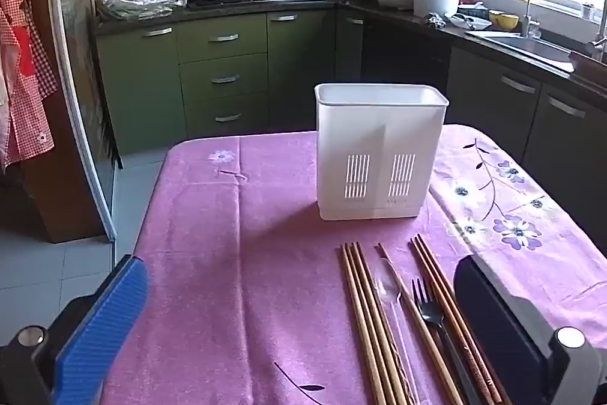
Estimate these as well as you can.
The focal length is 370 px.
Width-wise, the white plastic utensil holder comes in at 13.9 centimetres.
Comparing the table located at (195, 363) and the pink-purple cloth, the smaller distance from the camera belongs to the table.
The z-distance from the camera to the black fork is 33.8 centimetres.
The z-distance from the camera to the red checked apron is 88.2 centimetres.
